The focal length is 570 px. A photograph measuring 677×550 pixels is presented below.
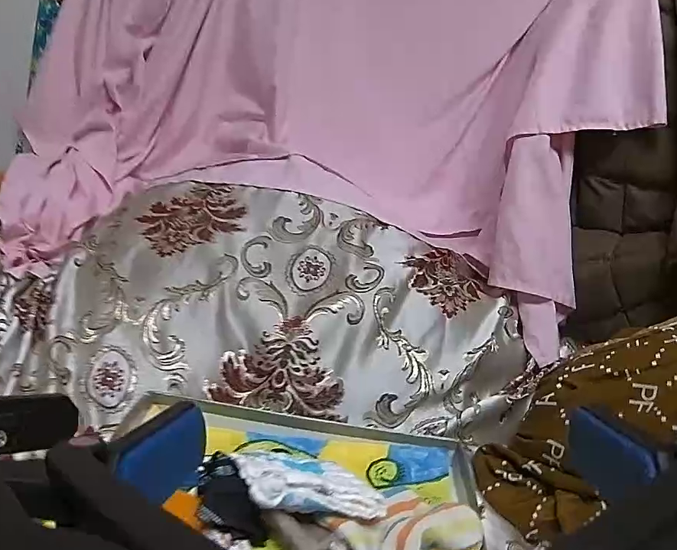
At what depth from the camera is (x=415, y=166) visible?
3.451 feet

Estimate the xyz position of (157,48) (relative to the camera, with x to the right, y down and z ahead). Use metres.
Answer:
(-0.378, -0.458, 1.056)

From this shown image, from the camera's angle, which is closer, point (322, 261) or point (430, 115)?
point (322, 261)

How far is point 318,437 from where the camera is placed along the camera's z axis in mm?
604

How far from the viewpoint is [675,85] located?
26.38 inches

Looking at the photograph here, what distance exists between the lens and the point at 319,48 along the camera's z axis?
1019 millimetres

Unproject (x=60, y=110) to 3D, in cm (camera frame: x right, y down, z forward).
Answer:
(-59.8, -34.5, 107.3)

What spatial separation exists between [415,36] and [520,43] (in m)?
0.205

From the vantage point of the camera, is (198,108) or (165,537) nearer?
(165,537)

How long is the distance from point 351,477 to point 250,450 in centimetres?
14.7

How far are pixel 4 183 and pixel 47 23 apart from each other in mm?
508

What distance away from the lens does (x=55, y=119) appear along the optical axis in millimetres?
1071

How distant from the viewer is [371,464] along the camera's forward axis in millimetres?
575

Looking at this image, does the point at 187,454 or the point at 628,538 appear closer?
the point at 628,538

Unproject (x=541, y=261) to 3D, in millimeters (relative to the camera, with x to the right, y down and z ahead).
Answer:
(289, -18, 773)

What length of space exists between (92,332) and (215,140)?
0.562m

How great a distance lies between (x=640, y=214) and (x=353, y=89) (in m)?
0.570

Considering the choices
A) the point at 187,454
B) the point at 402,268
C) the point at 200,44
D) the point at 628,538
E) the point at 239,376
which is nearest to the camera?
the point at 628,538

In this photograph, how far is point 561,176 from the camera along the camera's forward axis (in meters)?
0.779

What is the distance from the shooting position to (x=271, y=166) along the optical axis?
0.888 metres

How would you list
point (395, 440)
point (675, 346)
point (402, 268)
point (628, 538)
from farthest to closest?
point (402, 268) → point (395, 440) → point (675, 346) → point (628, 538)

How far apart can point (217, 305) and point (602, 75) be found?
24.75 inches

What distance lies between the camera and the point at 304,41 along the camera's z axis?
3.328 ft
